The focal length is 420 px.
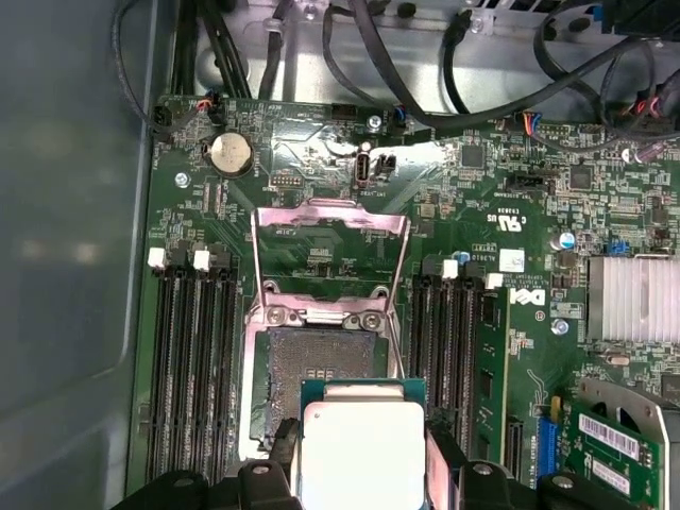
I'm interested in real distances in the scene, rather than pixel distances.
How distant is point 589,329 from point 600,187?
0.075 meters

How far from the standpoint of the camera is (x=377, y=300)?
8.24 inches

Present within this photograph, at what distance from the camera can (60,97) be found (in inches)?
5.49

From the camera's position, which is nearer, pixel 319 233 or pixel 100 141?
pixel 100 141

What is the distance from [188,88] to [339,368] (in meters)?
0.168

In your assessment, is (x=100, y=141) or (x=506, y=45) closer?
(x=100, y=141)

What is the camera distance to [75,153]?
0.150m

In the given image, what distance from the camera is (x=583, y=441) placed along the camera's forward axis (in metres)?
0.181

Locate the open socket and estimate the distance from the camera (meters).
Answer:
(284, 373), 0.204 meters

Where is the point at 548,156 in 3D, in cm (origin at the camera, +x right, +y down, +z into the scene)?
(11.0, -5.5, 21.9)

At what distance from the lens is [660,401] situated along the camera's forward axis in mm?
153

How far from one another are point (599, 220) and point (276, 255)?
16.9 centimetres

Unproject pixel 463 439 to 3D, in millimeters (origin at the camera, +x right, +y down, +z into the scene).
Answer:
(62, 88, 207)

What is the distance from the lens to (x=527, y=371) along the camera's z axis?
21.3 centimetres

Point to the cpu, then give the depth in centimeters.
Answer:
[357,442], 14.4 centimeters

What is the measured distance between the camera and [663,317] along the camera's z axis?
209 millimetres

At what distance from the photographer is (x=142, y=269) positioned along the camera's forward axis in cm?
20.6

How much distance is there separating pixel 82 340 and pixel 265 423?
0.090 m

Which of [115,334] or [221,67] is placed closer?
[115,334]
